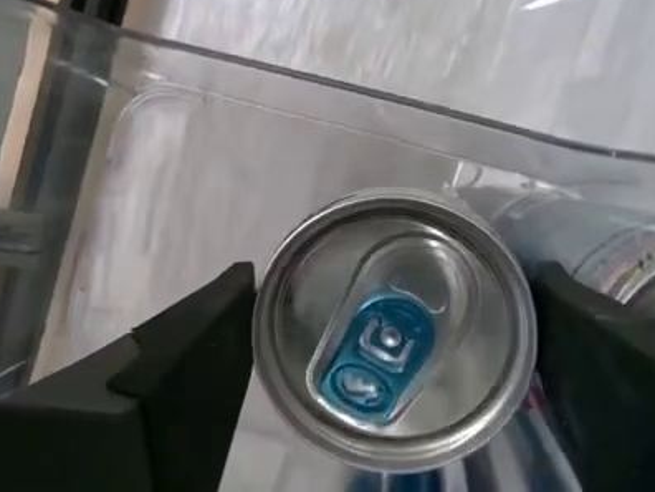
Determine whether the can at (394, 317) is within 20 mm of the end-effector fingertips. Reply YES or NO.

YES

